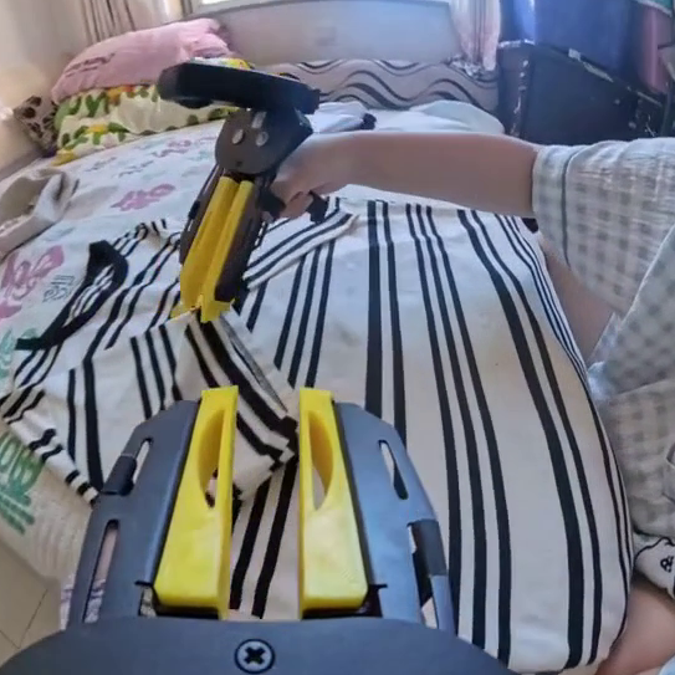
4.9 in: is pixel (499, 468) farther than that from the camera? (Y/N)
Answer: Y
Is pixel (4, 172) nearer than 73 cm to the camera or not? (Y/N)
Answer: N
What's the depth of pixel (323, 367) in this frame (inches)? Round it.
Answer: Around 13 in.
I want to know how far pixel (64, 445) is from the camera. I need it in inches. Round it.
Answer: I'd estimate 10 in.
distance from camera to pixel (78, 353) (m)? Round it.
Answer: Estimated at 0.34 m.
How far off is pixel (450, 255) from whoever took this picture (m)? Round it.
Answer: Pixel (450, 255) sits about 0.47 m away.
